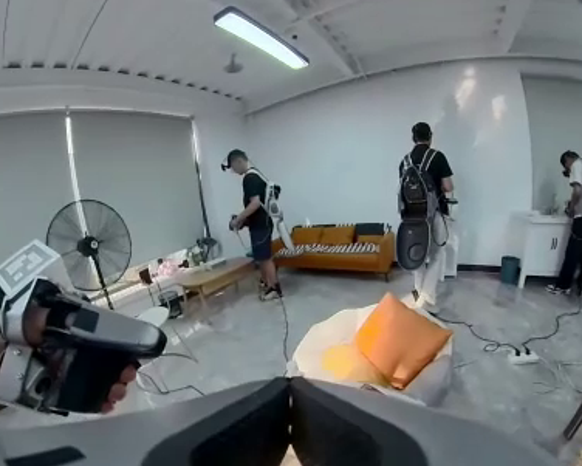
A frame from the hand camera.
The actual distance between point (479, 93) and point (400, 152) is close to 4.3 ft.
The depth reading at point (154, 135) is 9.8 ft.
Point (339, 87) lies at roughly 10.8 ft from the camera.
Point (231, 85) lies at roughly 11.2 ft from the camera.
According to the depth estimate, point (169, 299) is 9.3 ft from the camera.
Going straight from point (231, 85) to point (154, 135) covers 4.7 ft.
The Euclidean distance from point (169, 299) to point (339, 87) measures 12.8 ft.
